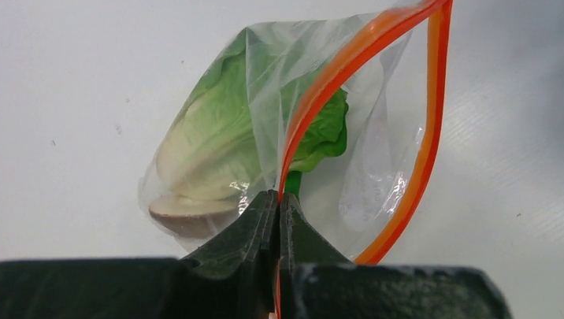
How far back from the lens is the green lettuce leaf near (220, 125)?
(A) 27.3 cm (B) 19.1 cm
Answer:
A
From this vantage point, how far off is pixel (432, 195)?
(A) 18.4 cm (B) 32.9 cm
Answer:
B
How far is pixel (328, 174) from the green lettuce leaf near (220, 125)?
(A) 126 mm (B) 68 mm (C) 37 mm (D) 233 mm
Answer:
A
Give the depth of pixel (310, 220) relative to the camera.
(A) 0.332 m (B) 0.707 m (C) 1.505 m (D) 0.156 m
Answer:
A
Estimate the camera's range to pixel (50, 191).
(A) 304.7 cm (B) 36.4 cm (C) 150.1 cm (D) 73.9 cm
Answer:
B
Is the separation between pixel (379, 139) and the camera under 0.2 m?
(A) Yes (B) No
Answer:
B
